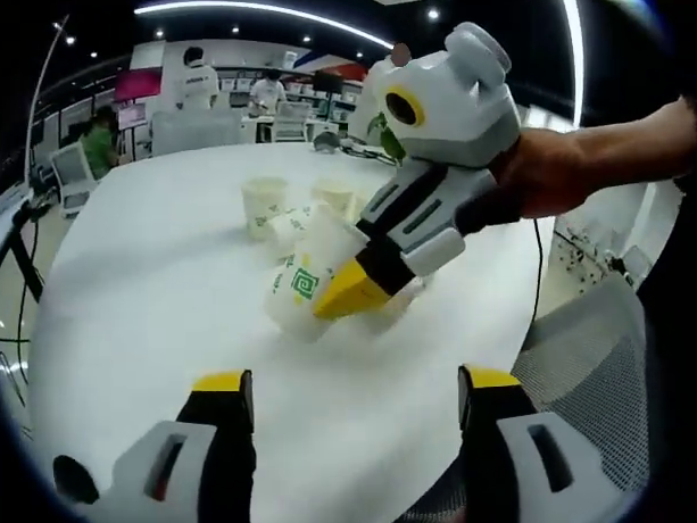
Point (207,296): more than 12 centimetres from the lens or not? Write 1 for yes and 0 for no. 1
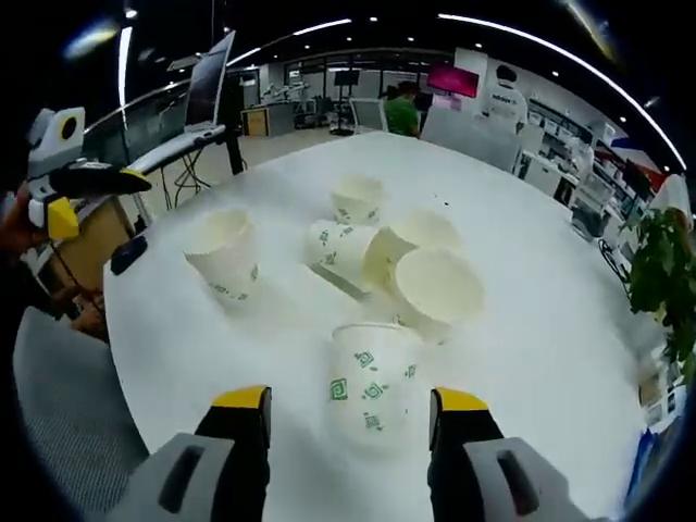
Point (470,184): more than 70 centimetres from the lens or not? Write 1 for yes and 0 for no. 0
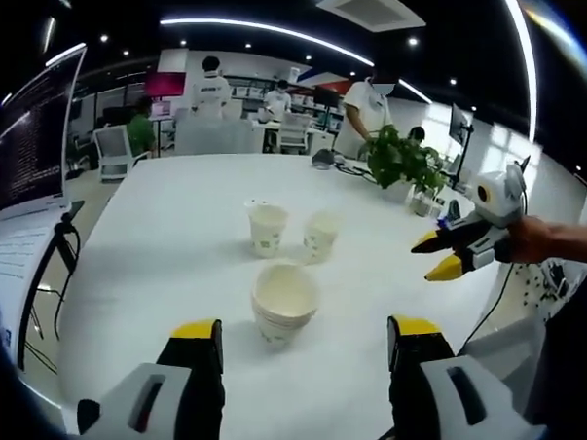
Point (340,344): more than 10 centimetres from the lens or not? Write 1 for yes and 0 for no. 1
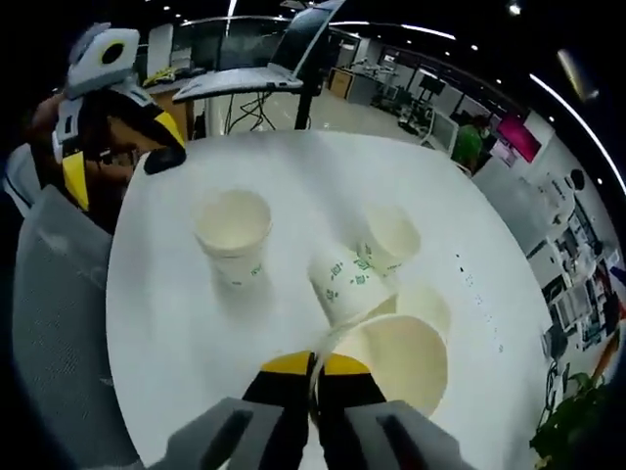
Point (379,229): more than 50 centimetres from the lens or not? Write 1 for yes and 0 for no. 0
